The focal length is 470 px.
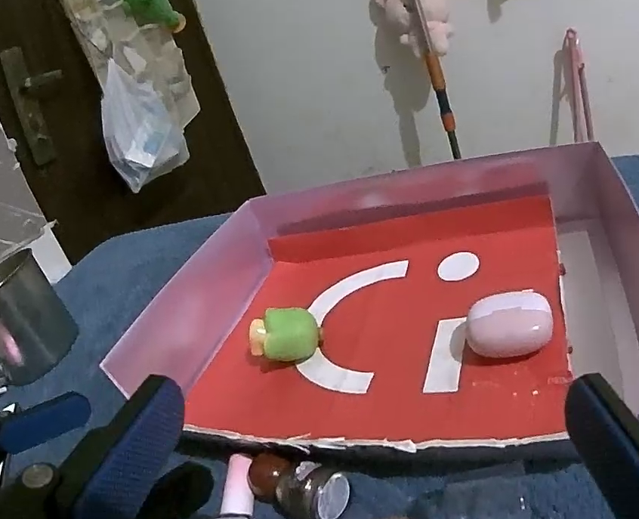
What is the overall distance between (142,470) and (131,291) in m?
0.48

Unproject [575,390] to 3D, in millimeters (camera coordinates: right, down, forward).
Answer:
(60, 32, 95)

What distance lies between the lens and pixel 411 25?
1.06m

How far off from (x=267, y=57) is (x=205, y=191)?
45.5 centimetres

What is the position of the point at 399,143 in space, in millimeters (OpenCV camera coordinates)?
(240, -355, 1370)

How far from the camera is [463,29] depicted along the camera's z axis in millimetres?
1103

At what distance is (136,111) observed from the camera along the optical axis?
0.96 meters

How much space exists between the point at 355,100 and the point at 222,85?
17.61 inches

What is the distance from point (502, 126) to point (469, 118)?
100 millimetres

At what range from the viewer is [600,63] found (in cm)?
100.9

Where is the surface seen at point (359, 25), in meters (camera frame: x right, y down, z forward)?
(0.099, -0.663, 1.194)

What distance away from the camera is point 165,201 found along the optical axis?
1.16 m

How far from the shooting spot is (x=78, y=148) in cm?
91.5

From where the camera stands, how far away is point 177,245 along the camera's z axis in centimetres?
59.7

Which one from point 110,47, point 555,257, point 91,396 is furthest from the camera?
point 110,47

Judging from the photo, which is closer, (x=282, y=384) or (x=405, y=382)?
(x=405, y=382)

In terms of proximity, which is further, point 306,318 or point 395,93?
point 395,93

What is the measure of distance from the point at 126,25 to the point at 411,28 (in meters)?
0.73

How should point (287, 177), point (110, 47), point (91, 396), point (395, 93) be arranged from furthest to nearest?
point (287, 177) → point (395, 93) → point (110, 47) → point (91, 396)

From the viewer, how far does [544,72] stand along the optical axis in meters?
1.09

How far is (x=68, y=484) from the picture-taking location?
6.8 cm

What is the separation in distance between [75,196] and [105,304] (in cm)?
49.8

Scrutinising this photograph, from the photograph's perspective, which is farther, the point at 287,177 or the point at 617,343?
the point at 287,177
